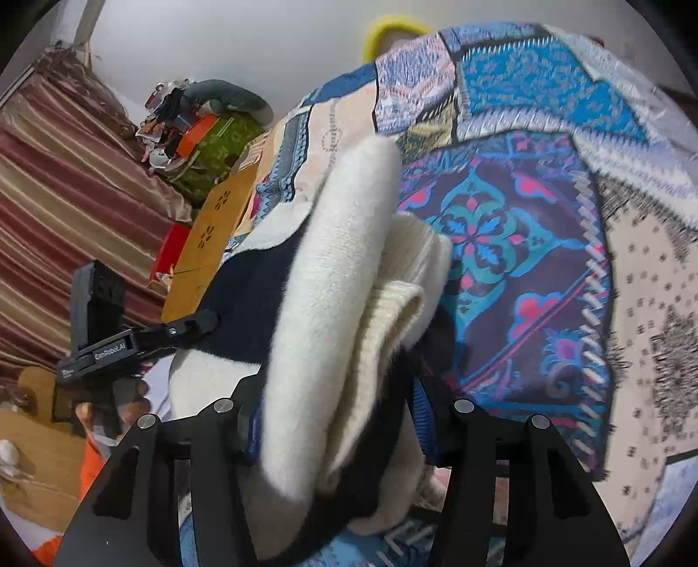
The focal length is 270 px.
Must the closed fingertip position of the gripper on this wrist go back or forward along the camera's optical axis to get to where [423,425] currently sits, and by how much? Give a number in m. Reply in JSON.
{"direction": "back", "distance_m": 0.050}

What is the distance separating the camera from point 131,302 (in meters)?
1.231

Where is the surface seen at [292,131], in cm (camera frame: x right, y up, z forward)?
(-10.9, 36.1, 53.1)

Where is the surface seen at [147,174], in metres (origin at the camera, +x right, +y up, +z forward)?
(-1.312, 0.783, 1.356)

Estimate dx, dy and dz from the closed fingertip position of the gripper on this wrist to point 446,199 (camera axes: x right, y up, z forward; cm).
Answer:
(7.8, 10.4, 5.5)

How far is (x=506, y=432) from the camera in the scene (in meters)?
0.064

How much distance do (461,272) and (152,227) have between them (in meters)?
1.789

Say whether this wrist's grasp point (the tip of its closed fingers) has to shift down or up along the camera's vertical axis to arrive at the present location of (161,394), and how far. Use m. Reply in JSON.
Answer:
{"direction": "down", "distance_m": 0.205}

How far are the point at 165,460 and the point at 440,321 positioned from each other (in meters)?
0.150

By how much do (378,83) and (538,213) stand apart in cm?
46.9

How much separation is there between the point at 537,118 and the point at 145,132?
203.6cm

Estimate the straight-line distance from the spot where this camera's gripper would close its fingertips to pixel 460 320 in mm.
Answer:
73

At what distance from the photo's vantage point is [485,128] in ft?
0.659

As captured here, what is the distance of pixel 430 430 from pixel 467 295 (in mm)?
98

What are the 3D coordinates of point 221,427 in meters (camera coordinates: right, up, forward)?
(-0.034, -0.040, 0.065)

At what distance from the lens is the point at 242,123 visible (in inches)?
52.31

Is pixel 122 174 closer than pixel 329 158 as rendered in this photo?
No

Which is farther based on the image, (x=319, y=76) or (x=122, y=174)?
(x=122, y=174)

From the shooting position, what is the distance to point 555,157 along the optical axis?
0.149 m

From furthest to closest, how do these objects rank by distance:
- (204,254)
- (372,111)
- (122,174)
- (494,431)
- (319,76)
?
1. (122,174)
2. (319,76)
3. (204,254)
4. (372,111)
5. (494,431)

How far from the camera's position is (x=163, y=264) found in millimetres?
906

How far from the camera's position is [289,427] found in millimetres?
69

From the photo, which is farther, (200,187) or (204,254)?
(200,187)

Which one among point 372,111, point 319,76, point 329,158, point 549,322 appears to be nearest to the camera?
point 549,322

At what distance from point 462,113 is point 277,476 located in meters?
0.354

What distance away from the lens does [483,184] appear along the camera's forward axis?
0.169 meters

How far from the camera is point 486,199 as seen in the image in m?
0.162
